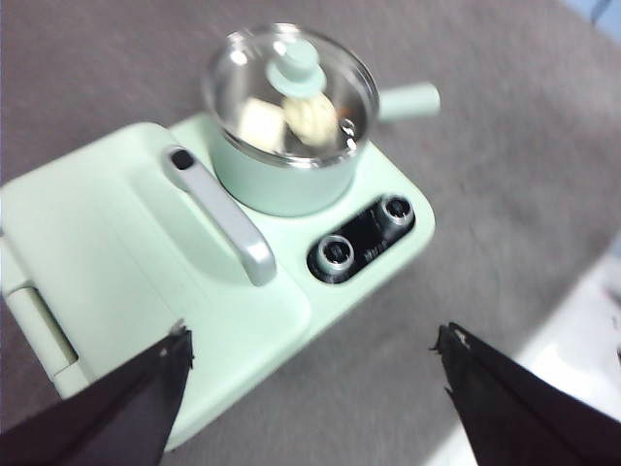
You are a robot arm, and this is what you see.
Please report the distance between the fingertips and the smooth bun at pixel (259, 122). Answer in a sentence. The smooth bun at pixel (259, 122) is located 30.6 centimeters from the end effector's fingertips.
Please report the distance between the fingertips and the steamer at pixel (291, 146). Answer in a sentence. The steamer at pixel (291, 146) is located 31.1 centimeters from the end effector's fingertips.
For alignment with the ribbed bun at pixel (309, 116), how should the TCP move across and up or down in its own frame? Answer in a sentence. The alignment correction needed for the ribbed bun at pixel (309, 116) in the gripper frame is 0.9 centimeters left and 3.0 centimeters up.
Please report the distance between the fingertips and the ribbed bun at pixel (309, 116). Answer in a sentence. The ribbed bun at pixel (309, 116) is located 30.5 centimeters from the end effector's fingertips.
